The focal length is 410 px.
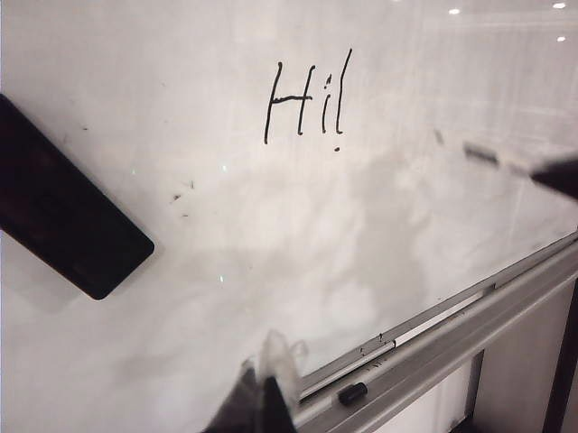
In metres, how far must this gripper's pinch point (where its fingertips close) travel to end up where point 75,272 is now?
0.190

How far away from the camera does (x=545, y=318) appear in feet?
2.967

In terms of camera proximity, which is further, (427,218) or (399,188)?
(427,218)

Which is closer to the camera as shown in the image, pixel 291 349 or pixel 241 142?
pixel 241 142

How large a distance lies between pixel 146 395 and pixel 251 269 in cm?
12.7

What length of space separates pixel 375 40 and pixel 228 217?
0.214 meters

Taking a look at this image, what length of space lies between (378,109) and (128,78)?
0.242 m

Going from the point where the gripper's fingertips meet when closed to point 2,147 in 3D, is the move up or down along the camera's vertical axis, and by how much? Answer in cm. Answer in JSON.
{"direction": "up", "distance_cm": 7.3}

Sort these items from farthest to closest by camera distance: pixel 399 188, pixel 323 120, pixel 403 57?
pixel 399 188, pixel 403 57, pixel 323 120

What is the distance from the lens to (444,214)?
1.794 ft

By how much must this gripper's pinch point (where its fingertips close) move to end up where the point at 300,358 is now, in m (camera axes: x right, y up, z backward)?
(0.013, -0.111, -0.338)

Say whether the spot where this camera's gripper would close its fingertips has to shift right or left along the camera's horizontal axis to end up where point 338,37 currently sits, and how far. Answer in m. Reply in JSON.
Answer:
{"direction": "right", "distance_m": 0.045}

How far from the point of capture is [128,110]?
0.257 metres

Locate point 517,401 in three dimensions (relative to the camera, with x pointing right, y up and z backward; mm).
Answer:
(541, -453, -1010)

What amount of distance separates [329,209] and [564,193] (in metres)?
0.191

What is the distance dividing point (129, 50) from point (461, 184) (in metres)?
0.449

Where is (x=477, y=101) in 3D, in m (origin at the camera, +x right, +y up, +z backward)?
(0.229, 0.147, -0.522)

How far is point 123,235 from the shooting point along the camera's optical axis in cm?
25.4

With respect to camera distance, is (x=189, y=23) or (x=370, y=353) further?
(x=370, y=353)

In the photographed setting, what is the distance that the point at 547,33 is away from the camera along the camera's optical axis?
600 mm

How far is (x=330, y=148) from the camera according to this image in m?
0.379

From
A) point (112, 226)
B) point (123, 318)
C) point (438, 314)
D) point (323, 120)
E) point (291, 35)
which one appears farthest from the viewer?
point (438, 314)

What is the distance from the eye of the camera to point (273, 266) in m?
0.371

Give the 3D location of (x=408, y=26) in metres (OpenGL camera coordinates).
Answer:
(0.110, 0.187, -0.404)

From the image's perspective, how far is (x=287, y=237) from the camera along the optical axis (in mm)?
374

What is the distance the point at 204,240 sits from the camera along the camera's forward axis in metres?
0.317

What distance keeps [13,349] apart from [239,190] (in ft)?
0.591
